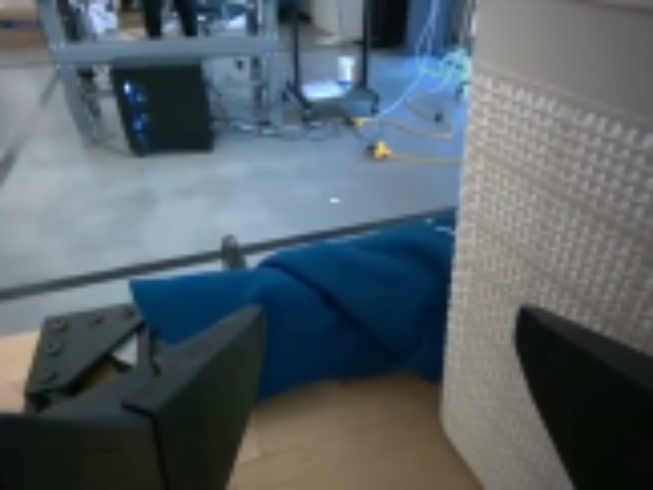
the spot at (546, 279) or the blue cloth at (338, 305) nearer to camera The spot at (546, 279).
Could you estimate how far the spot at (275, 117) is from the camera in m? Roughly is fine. About 2.9m.
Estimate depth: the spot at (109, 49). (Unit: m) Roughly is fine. About 2.4m.
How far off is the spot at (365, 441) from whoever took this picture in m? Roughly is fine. About 0.2m.
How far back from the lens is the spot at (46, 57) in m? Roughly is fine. About 4.0m.
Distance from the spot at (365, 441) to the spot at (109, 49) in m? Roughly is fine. About 2.7m.
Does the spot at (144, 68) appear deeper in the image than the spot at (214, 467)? Yes.
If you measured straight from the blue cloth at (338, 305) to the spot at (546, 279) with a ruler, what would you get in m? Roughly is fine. About 0.1m.
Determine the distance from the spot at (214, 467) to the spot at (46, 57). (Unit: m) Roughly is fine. About 5.0m.
